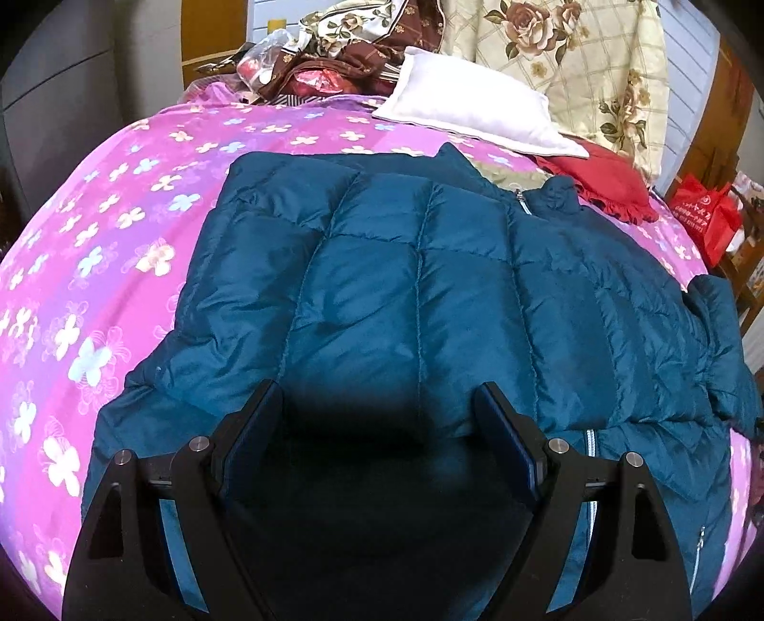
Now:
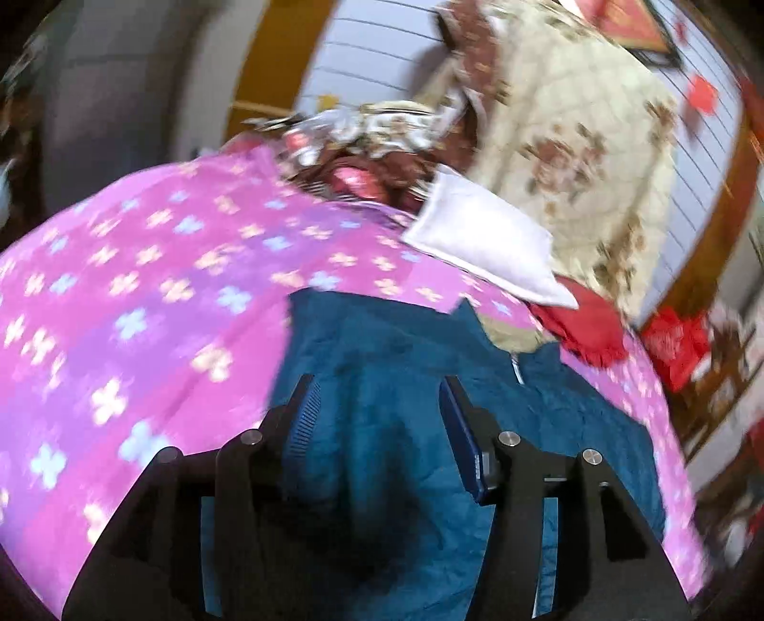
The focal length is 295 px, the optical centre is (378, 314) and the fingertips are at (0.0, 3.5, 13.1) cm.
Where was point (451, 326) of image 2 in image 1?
[434, 164]
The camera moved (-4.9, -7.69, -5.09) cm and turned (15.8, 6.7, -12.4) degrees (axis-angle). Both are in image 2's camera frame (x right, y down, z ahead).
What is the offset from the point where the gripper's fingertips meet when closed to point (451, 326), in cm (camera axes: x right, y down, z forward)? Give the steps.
Match in image 1: (434, 164)
Lens distortion: too large to triangulate
Depth ~ 35.9 cm
Right of the camera ~ 9.1 cm
Down from the camera ~ 1.5 cm
Offset = (right, down, depth) - fingertips = (9.1, 1.5, 35.9) - (0.0, 3.5, 13.1) = (9.1, -2.0, 22.8) cm
Between the fingers? no
